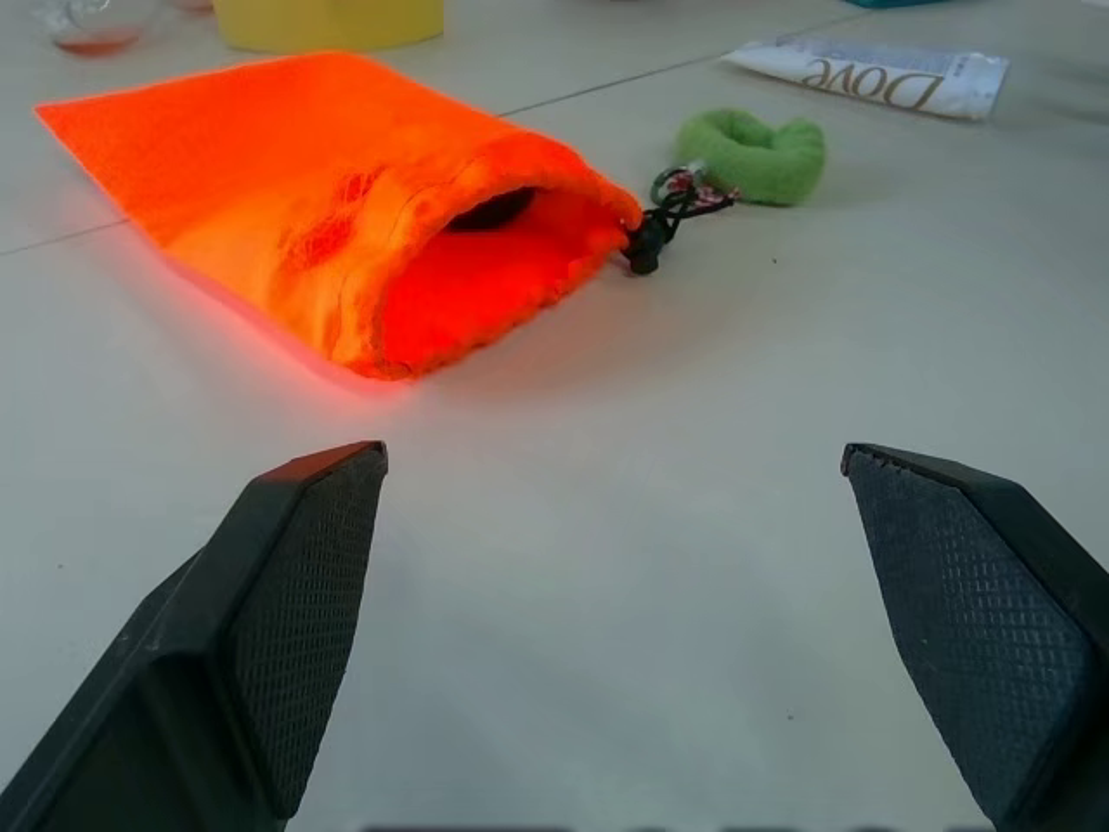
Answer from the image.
What would you say the width of the fuzzy green charm at (771, 165) is?
roughly 6.1 cm
What's farther from the viewpoint: the fuzzy green charm at (771, 165) or the white tube at (957, 85)?
the white tube
What length does the white tube at (957, 85) have?
roughly 15.0 cm
